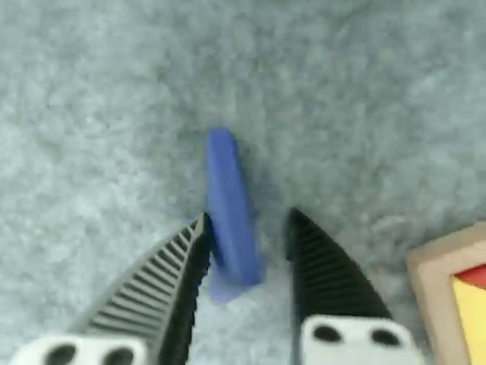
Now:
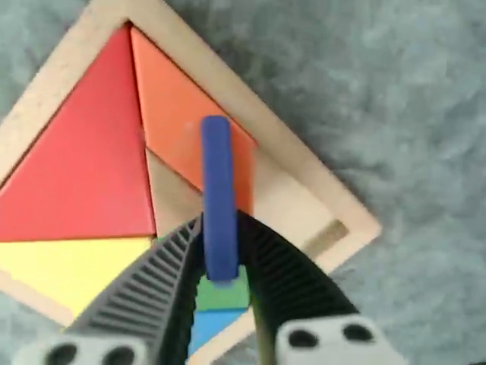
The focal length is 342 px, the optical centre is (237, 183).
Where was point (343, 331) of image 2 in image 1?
on the gripper
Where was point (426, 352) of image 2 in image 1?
out of view
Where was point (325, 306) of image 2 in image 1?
on the gripper
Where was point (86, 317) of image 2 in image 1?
on the gripper
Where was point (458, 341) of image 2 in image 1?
out of view
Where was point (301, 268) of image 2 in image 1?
on the gripper
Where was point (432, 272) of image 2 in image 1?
out of view
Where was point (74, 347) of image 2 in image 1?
on the gripper
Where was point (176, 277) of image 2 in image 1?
on the gripper
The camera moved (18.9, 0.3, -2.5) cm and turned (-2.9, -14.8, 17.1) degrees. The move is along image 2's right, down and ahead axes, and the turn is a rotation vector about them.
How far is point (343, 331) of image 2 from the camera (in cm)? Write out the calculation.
Match in image 1: it moves with the camera, so can't triangulate
Depth ~ 7.5 cm
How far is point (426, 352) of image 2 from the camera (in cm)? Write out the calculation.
Match in image 1: out of view, so can't triangulate
Depth ~ 17.4 cm
